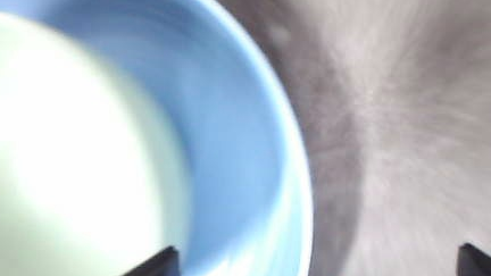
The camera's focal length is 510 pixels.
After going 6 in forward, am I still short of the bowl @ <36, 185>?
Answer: nope
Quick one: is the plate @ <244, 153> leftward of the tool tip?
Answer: yep
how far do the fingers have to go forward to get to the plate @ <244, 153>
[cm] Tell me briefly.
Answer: The axial distance from the jaws to the plate @ <244, 153> is 7 cm.
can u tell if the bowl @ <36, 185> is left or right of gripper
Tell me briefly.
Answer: In the photo, the bowl @ <36, 185> is found to the left of the gripper.
